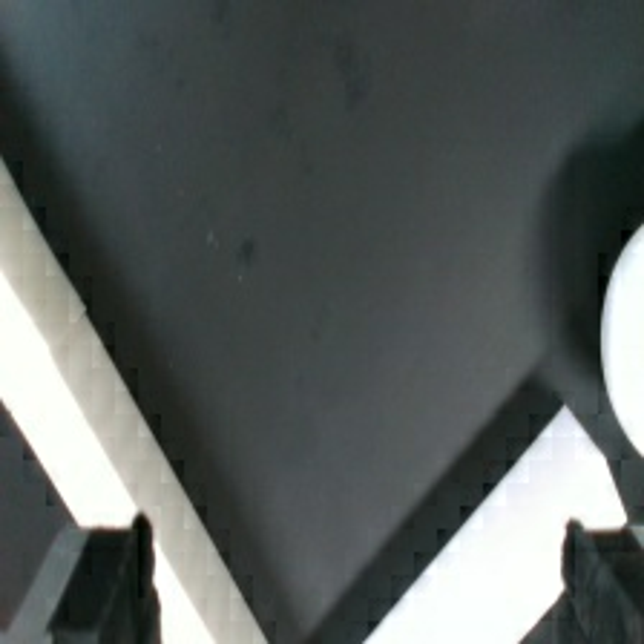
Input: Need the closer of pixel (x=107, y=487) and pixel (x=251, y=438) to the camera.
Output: pixel (x=107, y=487)
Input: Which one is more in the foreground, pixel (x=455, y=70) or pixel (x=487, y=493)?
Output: pixel (x=455, y=70)
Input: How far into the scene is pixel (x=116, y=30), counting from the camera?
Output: 17.5cm
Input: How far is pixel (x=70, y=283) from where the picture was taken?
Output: 18.9cm
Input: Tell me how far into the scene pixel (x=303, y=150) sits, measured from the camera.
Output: 18.5cm
